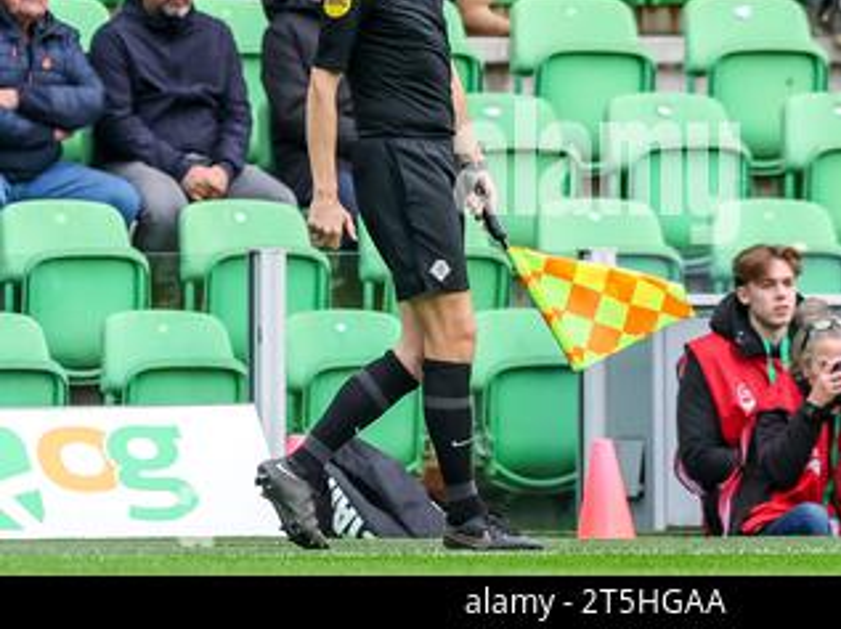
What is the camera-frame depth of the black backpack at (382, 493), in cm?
1139.8
